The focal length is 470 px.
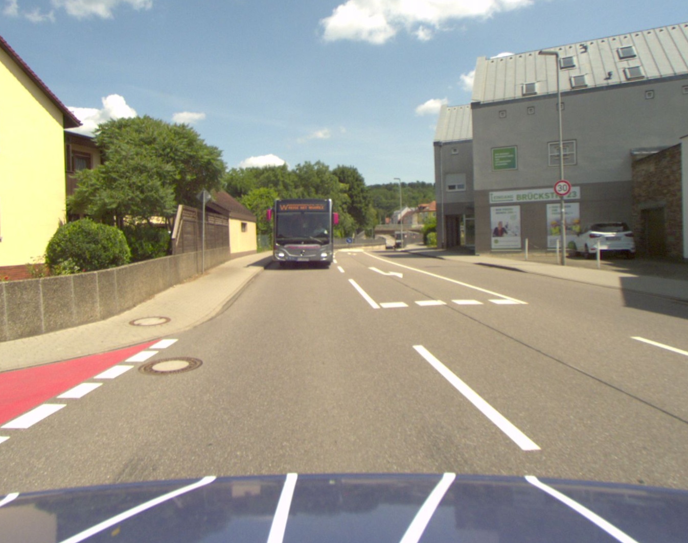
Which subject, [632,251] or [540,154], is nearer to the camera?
[632,251]

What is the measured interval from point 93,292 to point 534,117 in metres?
24.3

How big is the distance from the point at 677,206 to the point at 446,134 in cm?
2094

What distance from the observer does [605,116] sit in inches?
961

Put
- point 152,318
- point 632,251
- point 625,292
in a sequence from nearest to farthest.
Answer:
point 152,318
point 625,292
point 632,251

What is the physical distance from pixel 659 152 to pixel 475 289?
16.9 m

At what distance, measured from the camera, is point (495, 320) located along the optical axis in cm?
873

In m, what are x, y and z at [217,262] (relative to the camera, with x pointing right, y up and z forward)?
(-5.66, 0.42, 19.88)

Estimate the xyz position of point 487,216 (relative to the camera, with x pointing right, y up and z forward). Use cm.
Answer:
(774, 315, 2680)

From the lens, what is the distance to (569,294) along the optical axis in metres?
12.2

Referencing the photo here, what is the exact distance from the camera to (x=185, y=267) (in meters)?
13.9

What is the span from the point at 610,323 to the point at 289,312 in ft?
19.5

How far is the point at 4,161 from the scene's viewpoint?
42.4 feet

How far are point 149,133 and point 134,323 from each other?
26.0 ft

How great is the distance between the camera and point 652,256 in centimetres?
2321

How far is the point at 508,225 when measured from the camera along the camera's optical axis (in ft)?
86.9

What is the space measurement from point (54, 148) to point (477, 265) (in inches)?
684

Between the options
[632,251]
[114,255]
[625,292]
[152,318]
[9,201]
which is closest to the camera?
[152,318]

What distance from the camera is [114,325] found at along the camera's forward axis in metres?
8.51

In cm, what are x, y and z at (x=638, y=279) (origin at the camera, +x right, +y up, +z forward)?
(843, -17, 1466)

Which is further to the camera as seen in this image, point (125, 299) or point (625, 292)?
point (625, 292)

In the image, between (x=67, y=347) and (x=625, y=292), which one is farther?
(x=625, y=292)

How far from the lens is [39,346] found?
714 cm
